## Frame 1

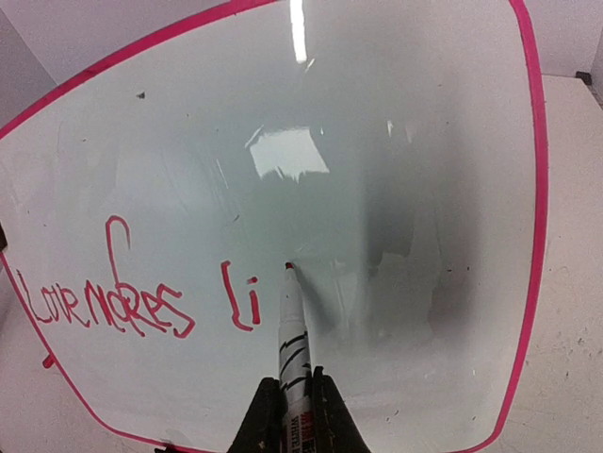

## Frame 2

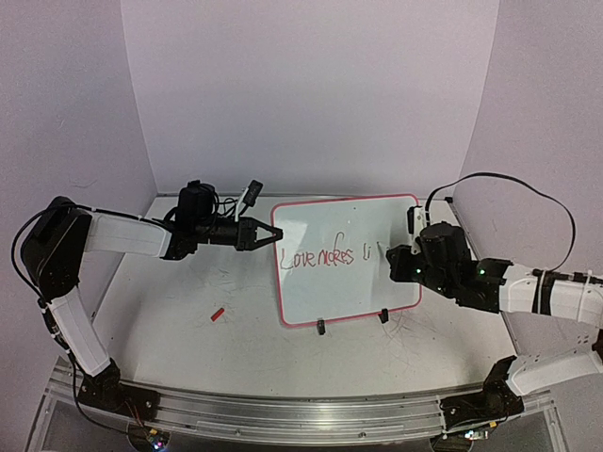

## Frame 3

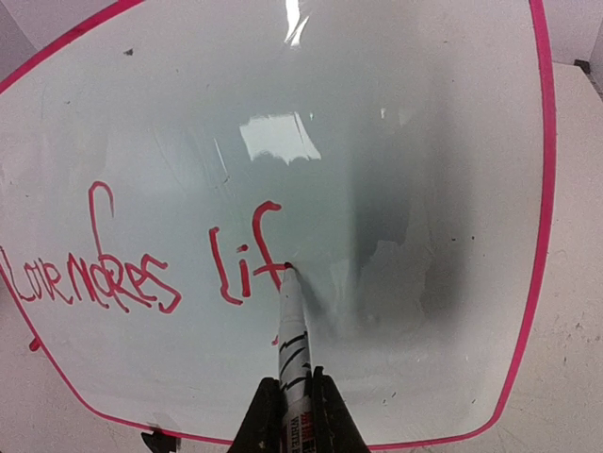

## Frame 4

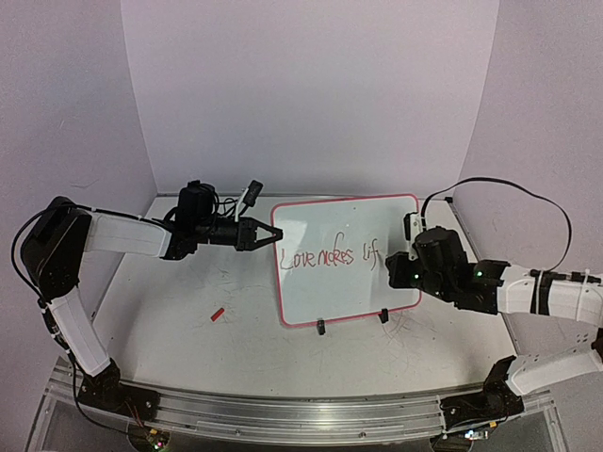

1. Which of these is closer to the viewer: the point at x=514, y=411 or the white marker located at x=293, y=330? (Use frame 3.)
The white marker located at x=293, y=330
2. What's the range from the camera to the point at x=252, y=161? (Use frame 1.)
About 125 mm
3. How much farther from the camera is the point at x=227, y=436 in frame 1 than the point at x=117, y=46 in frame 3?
93 mm
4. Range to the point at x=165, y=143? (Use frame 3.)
About 123 mm
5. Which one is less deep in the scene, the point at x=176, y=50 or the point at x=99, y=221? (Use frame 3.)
The point at x=176, y=50
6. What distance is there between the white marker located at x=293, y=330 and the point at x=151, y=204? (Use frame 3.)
About 84 mm
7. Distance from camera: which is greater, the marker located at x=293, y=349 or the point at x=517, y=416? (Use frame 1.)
The point at x=517, y=416
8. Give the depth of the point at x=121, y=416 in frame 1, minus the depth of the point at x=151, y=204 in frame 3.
90 mm
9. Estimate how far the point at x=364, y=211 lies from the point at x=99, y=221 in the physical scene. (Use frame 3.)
About 128 mm
